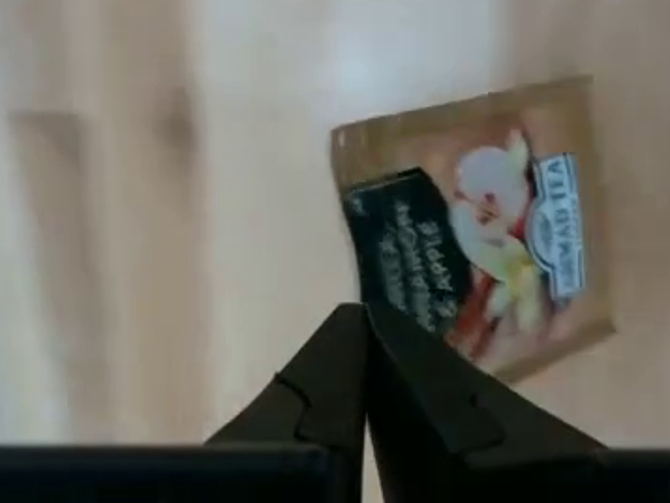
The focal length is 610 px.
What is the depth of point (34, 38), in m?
0.20
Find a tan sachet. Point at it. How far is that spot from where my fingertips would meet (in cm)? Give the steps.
Where the fingertips would meet: pixel (368, 332), depth: about 11.0 cm
Tan sachet: pixel (468, 173), depth: about 15.3 cm
Forward = object depth - fingertip depth = 15.3 - 11.0 = 4.3 cm
Right of the fingertips: about 2.9 cm
Down from the fingertips: about -3.2 cm
Total distance = sqrt(forward^2 + right^2 + down^2) = sqrt(4.3^2 + 2.9^2 + (-3.2)^2) = 6.1 cm
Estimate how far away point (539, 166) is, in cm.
14.9
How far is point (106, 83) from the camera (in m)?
0.20
